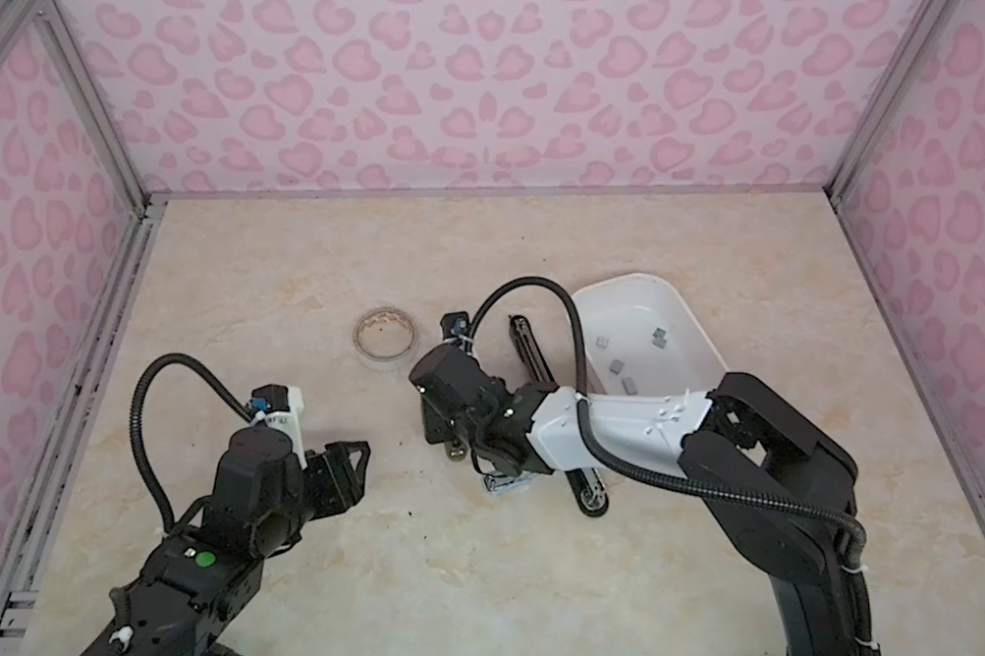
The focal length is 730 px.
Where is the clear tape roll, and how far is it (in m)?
(383, 333), 1.056 m
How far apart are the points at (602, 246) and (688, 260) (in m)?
0.134
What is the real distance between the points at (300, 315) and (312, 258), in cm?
10.9
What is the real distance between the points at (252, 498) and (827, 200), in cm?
104.1
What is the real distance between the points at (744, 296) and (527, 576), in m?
0.534
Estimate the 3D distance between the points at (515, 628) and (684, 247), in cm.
62.3
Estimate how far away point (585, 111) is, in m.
1.146
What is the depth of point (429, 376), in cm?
73.7
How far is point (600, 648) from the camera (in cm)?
80.0
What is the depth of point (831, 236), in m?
1.183
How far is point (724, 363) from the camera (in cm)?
94.7
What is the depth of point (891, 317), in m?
1.126
